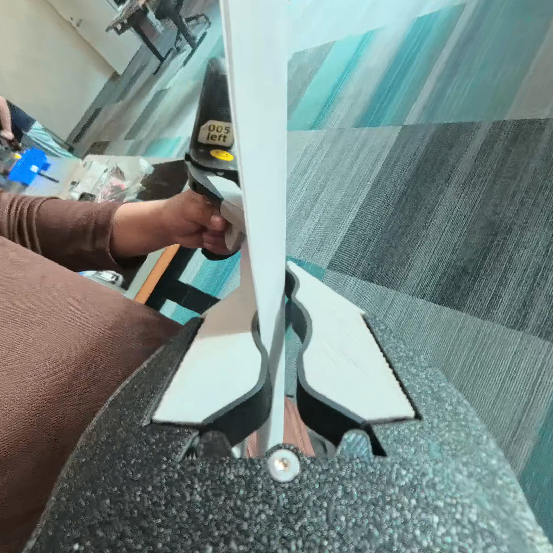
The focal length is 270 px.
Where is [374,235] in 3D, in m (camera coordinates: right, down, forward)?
(0.483, -0.190, 1.321)

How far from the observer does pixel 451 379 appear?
907 mm

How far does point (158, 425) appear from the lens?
0.06 metres

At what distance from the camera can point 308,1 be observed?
286.3 cm

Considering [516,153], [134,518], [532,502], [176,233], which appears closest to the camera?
[134,518]

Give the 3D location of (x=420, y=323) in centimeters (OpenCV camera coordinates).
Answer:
(57.0, 19.1, 104.0)

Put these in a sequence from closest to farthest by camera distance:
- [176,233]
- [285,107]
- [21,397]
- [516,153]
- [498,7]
[285,107], [21,397], [176,233], [516,153], [498,7]

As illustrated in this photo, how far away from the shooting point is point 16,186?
2.50m

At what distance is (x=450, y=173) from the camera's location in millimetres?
1250

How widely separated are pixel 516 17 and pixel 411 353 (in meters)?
2.26

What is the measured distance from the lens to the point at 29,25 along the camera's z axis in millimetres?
5198

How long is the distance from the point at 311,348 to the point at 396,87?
6.884 feet

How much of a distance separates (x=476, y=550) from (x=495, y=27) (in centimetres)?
228.8

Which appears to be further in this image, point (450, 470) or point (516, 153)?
point (516, 153)

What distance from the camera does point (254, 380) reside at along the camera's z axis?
0.234 feet

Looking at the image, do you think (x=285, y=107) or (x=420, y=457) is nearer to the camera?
(x=420, y=457)

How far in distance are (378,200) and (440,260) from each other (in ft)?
1.51

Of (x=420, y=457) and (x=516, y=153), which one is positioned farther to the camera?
(x=516, y=153)

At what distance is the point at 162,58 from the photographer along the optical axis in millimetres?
4782

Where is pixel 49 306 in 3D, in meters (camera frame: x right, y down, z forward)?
(-0.209, 0.030, 0.259)

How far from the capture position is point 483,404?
0.83 metres

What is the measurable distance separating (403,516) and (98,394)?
267 millimetres

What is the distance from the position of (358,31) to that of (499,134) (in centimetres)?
159.0
